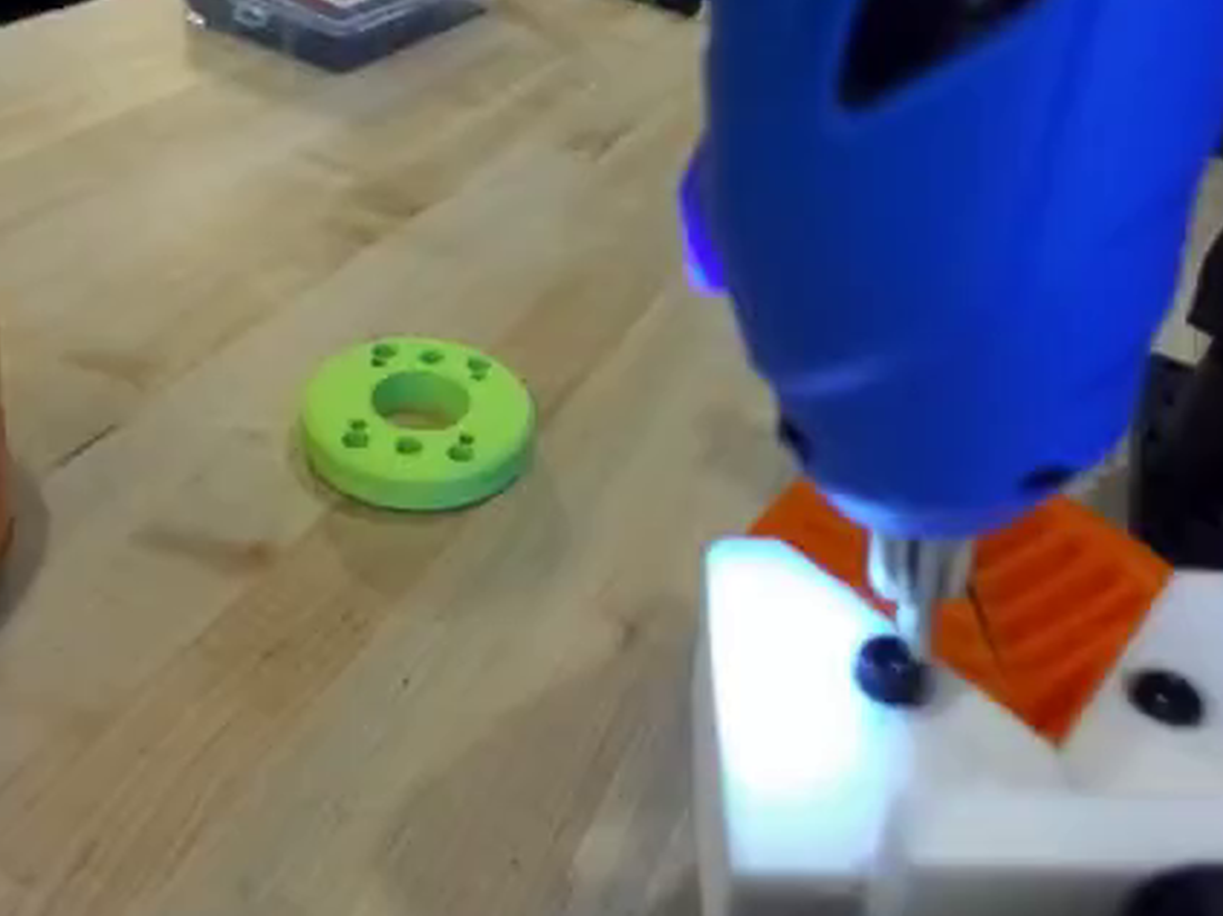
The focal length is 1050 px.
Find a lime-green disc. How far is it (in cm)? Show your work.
Location: (417, 426)
Edges: (302, 424), (533, 424)
Span in pixels = 533 - 302 = 231 px
Real span ≈ 8.5 cm
Distance = focal length * real span / span in pixels = 1050 * 8.5 / 231 = 38.6 cm
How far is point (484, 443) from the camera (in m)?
0.397
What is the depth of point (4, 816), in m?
0.275
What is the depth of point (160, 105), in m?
0.597
